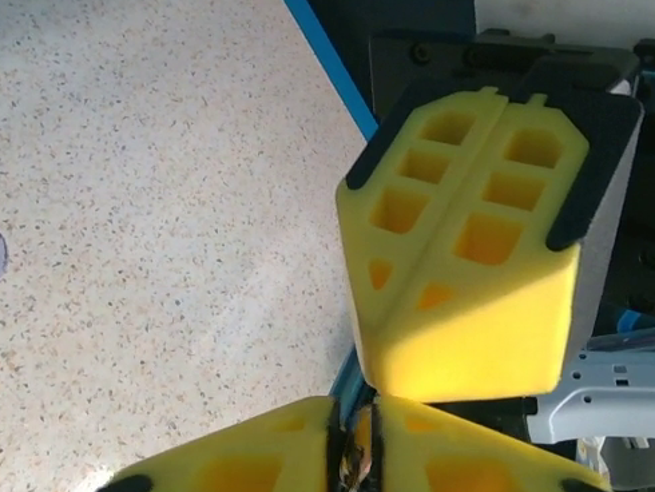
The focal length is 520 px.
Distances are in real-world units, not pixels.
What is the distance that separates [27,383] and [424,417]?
25.5 centimetres

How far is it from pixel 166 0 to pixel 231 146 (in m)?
0.127

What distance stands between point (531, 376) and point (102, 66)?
351mm

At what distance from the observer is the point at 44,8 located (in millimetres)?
329

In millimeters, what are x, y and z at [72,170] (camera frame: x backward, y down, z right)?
(-317, -46, -153)

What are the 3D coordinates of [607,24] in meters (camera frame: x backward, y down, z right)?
(-0.124, -0.055, 0.070)

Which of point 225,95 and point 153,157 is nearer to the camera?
point 153,157

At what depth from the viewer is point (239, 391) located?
372 millimetres

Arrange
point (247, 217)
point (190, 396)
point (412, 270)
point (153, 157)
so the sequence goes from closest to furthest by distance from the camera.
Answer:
point (412, 270), point (190, 396), point (153, 157), point (247, 217)

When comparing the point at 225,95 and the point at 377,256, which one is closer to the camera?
the point at 377,256

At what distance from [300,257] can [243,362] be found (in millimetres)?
115

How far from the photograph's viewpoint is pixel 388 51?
0.145m

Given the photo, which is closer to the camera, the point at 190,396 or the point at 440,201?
the point at 440,201

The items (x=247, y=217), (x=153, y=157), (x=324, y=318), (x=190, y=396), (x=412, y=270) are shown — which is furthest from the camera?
(x=324, y=318)

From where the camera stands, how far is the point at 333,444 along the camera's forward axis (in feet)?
0.255

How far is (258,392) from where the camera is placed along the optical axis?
38.5cm

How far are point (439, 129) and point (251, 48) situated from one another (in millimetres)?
419

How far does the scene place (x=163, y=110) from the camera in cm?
38.4

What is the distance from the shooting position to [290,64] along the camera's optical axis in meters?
0.532

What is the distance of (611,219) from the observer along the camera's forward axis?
0.099m

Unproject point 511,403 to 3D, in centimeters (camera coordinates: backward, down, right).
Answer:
(-37.0, 11.2, 13.2)

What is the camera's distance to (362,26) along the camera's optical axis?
60.8 cm

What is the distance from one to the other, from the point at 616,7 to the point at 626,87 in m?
0.030
